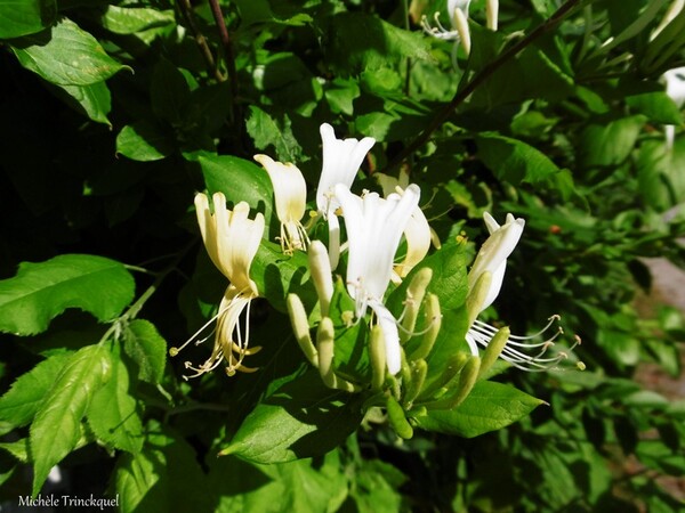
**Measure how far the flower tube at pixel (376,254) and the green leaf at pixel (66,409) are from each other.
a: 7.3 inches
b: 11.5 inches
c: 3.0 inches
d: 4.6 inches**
c: 3.0 inches

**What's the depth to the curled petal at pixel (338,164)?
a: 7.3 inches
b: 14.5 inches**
a: 7.3 inches

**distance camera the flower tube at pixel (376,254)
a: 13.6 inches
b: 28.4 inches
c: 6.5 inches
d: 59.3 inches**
c: 6.5 inches

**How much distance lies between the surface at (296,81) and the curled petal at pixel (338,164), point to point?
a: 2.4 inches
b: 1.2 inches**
a: 2.4 inches

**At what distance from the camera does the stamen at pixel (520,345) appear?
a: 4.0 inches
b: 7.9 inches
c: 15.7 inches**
b: 7.9 inches

